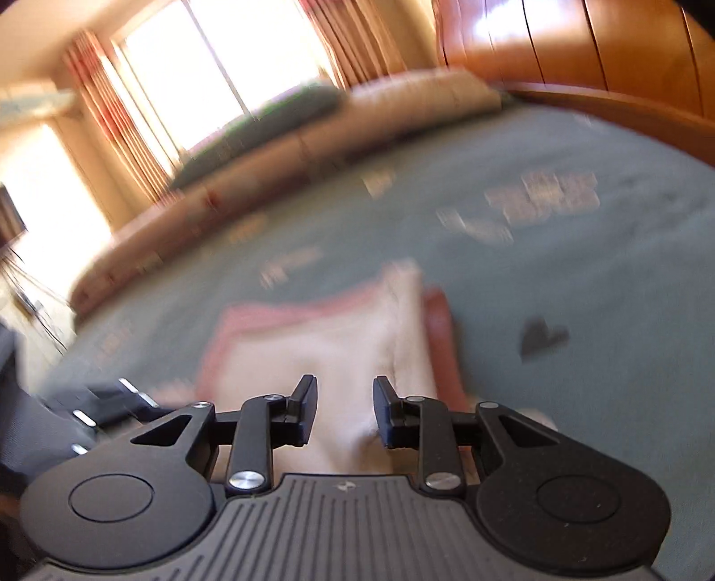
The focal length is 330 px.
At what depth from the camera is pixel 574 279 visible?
24.0cm

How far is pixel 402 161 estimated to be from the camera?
71.2 cm

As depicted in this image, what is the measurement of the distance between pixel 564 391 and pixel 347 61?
7.890 feet

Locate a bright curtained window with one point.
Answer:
(214,85)

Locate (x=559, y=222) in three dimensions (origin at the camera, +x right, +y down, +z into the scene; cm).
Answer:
(23.3, -9.4, 30.7)

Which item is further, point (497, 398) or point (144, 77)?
point (144, 77)

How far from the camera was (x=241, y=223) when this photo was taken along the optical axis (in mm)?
920

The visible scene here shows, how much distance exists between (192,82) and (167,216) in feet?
6.29

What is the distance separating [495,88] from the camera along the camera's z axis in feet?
2.69

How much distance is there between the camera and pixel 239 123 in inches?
36.16

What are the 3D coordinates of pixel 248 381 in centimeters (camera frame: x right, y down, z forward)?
(-7.2, 5.3, 22.8)

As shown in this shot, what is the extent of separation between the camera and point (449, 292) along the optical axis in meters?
0.31

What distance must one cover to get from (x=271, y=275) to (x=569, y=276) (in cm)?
42.9

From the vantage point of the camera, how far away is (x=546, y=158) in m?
0.43

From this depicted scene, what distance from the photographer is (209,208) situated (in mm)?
949

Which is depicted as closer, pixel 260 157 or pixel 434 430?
pixel 434 430

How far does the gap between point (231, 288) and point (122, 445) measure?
1.775 ft

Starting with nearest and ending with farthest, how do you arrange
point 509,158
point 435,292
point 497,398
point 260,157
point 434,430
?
point 434,430 → point 497,398 → point 435,292 → point 509,158 → point 260,157
